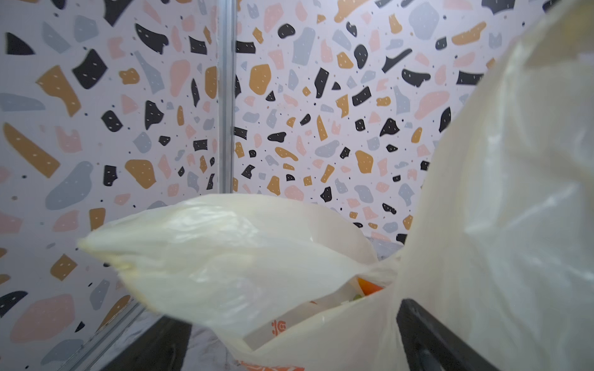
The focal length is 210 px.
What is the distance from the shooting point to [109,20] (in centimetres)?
27.0

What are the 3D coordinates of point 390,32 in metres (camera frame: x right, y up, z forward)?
(0.194, 0.296, 0.453)

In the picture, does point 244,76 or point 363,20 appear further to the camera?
point 244,76

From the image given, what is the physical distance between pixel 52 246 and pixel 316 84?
50.9 cm

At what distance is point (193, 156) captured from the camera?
46.5 cm

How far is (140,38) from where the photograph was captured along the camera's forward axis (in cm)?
31.2

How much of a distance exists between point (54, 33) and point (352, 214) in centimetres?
59.1

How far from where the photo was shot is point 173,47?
369 mm

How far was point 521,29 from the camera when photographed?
0.421 m

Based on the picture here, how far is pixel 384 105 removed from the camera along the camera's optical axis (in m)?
0.496

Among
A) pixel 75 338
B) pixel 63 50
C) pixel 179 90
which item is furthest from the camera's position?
pixel 179 90

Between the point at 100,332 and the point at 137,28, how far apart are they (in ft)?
1.381

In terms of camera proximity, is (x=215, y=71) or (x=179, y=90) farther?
(x=215, y=71)

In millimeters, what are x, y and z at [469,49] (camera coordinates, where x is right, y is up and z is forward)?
(346, 257, 442)

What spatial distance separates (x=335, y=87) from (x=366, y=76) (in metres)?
0.070

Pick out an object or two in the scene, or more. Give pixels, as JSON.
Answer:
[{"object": "orange fruit", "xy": [368, 285]}]

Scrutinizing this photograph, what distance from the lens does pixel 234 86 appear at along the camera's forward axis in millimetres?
524

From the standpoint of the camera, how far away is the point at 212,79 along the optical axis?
0.484 meters
